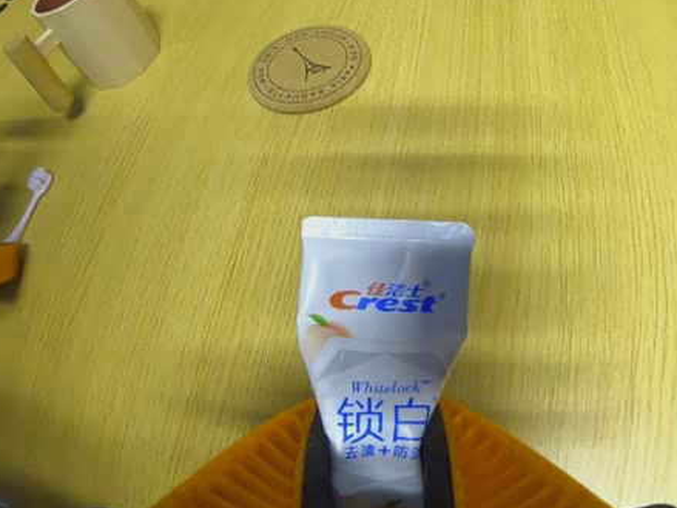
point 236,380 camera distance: 26.1 centimetres.
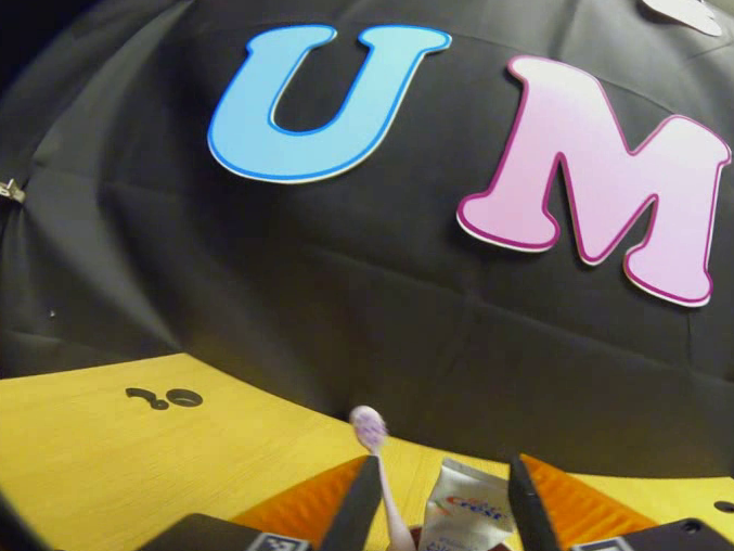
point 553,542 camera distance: 5.4 centimetres.
